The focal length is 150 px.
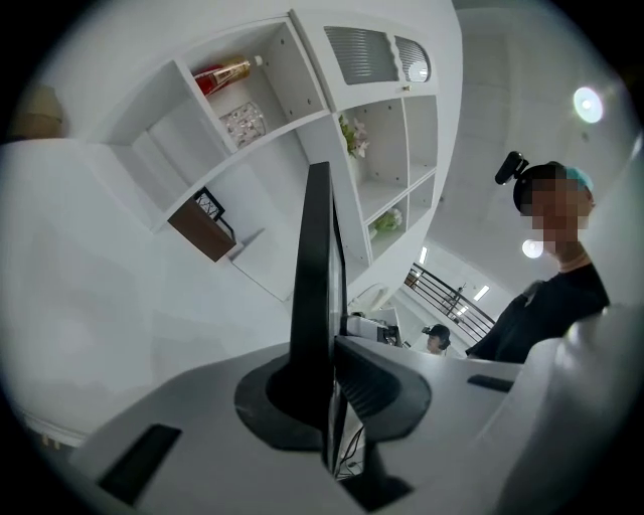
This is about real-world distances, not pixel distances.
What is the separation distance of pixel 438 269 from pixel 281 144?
5598 millimetres

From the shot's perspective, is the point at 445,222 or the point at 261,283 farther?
the point at 445,222

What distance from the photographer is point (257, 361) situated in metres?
0.070

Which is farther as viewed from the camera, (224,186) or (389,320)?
(224,186)

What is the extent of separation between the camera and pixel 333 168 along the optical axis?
0.469m

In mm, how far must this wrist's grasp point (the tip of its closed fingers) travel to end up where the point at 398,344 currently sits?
161

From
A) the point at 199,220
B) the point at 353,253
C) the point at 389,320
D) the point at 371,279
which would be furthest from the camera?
the point at 371,279

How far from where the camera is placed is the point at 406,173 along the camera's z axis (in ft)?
1.903

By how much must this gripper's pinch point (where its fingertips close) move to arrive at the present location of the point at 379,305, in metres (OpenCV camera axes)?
(0.799, 0.601, 1.988)

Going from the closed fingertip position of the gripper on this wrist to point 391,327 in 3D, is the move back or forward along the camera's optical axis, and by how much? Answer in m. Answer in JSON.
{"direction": "forward", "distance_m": 0.110}

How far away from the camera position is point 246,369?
0.060 m

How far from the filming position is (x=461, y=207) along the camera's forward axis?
345.9cm

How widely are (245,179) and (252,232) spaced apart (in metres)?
0.215

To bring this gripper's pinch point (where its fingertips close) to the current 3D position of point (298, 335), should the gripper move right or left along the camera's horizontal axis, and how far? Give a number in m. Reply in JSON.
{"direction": "left", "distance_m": 0.023}

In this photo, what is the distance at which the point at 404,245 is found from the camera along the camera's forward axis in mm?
1517

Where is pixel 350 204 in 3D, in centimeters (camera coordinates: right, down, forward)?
(9.9, -21.2, 54.9)

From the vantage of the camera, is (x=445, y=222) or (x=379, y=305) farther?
(x=445, y=222)

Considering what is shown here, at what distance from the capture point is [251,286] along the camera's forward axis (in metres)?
0.597

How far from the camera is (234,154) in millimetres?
247

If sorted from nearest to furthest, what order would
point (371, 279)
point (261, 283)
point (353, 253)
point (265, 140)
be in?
1. point (265, 140)
2. point (261, 283)
3. point (353, 253)
4. point (371, 279)

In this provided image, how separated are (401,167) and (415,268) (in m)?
4.842

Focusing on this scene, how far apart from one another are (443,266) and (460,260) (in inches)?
23.28

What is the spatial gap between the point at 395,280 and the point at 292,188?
190.4cm

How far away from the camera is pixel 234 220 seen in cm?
52.7

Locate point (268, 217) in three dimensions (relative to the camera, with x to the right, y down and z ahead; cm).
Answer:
(-23.6, -18.0, 60.2)

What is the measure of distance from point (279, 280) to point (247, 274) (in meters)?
0.184

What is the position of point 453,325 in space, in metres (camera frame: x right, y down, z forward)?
(3.279, 1.656, 3.010)
